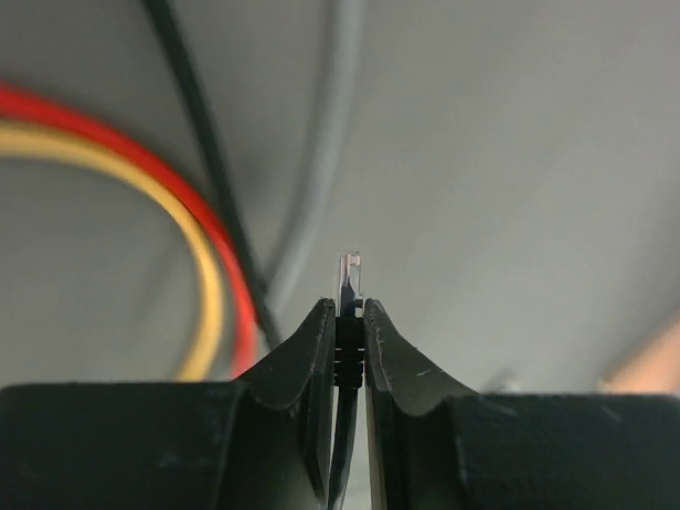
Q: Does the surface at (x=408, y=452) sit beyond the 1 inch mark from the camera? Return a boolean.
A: true
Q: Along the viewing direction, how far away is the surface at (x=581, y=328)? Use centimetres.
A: Around 37.3 centimetres.
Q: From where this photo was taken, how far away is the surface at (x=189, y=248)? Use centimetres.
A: Its depth is about 16.9 centimetres.
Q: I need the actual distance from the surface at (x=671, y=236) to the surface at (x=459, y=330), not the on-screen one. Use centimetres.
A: Looks like 23.1 centimetres.
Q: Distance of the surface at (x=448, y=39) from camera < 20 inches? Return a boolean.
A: true
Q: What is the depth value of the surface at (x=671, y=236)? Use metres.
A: Estimated at 0.364 metres.
